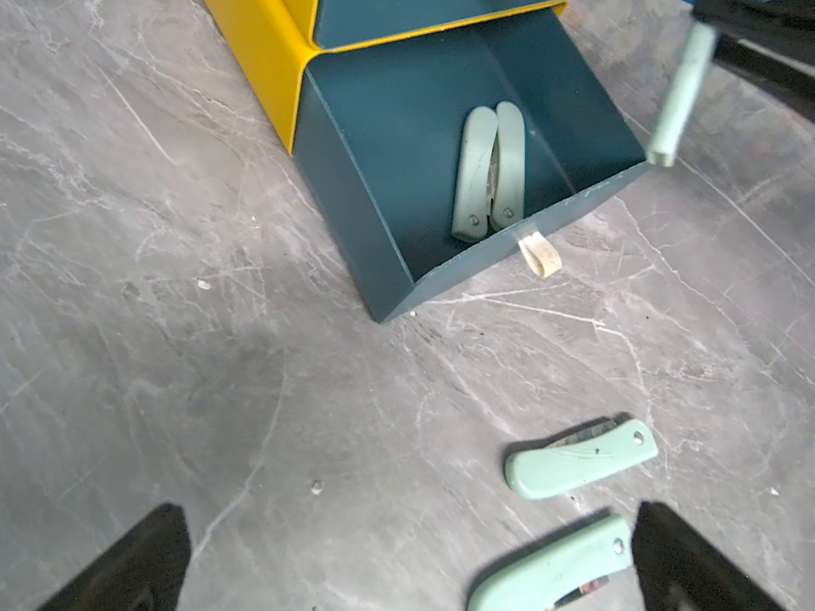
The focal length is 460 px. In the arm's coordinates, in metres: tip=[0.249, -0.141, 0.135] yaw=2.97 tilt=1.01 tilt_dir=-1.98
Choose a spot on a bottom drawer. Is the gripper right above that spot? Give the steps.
Bottom drawer: pixel (388, 100)
Spot straight below the gripper: (317, 529)
Offset right in the picture ~ 0.021 m
Offset up in the picture ~ 0.234 m
Picture right, in the arm's axes = (cos(yaw), sin(yaw)) = (cos(2.97), sin(2.97)) = (-0.985, 0.171)
Picture up, in the arm's axes = (-sin(yaw), cos(yaw)) = (-0.171, -0.985)
Move = offset right * picture right + offset up * picture up = 0.021 * (-0.985, 0.171) + 0.234 * (-0.171, -0.985) = (-0.061, -0.227) m
Target = tip + move = (0.249, -0.141) + (-0.061, -0.227) = (0.188, -0.368) m
Distance to move = sqrt((-0.061)**2 + (-0.227)**2) = 0.235 m
Lined up (within 0.02 m)? 0.235 >= 0.02, so no
